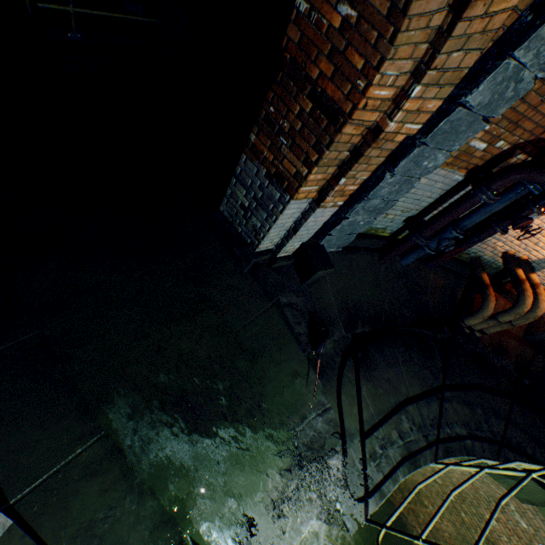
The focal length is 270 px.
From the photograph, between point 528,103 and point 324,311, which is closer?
point 528,103

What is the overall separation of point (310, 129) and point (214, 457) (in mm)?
3539

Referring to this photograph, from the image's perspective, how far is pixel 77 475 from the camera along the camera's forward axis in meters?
2.40

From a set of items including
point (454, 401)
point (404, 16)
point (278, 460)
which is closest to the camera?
point (404, 16)

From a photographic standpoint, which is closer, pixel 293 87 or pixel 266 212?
pixel 293 87

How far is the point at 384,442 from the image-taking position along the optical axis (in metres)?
3.75

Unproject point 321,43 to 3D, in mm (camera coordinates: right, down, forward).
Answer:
(371, -1731, 2062)

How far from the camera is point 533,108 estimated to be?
290cm

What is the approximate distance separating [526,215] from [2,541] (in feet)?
22.0

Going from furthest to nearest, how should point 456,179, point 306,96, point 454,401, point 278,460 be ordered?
point 454,401 > point 456,179 > point 278,460 > point 306,96

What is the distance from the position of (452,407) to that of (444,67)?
4933 mm

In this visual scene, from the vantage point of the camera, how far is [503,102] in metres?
2.44

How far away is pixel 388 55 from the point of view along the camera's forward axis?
179 cm

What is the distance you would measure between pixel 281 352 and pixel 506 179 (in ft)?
11.6

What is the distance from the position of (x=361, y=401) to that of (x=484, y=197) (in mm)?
3159

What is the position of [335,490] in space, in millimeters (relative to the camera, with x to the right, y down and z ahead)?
(759, 2614, 3262)

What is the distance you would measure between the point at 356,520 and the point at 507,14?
4.79m

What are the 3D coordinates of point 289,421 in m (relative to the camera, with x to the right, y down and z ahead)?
(0.22, 1.89, 3.46)

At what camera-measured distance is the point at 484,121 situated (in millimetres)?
2609

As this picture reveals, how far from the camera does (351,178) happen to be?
110 inches

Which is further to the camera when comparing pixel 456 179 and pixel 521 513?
pixel 521 513

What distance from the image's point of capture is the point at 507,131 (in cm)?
313

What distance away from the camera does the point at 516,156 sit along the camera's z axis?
3523 millimetres
